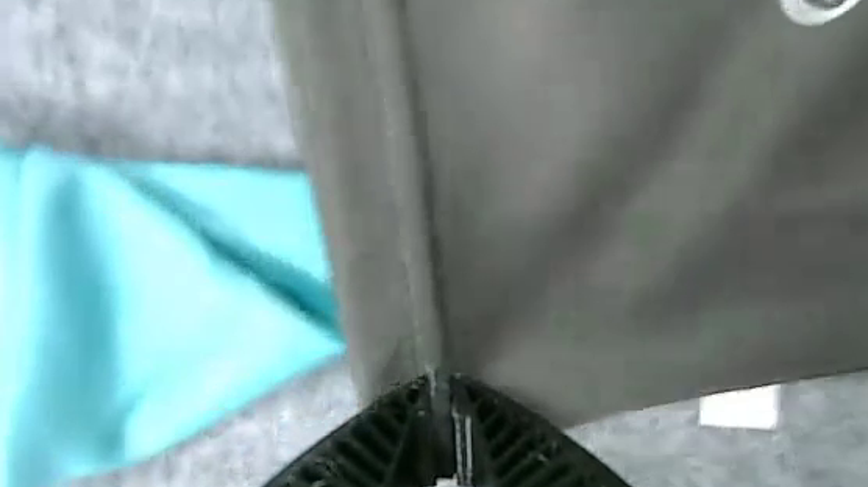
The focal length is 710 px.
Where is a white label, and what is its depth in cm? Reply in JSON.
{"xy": [740, 409], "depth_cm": 14.2}
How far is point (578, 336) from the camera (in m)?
0.135
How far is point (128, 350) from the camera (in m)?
0.132
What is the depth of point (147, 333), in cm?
13.0
